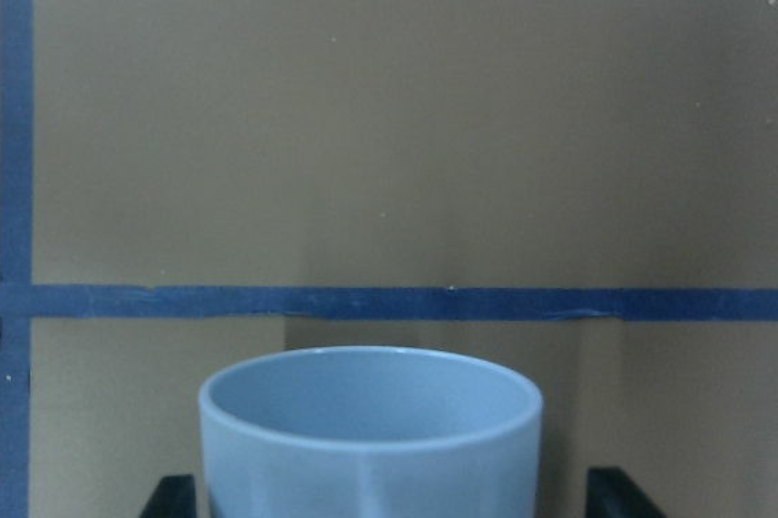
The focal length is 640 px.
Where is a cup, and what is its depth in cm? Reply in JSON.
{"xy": [366, 463], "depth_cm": 12.3}
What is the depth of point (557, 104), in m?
0.197
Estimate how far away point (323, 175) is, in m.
0.195
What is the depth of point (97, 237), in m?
0.194
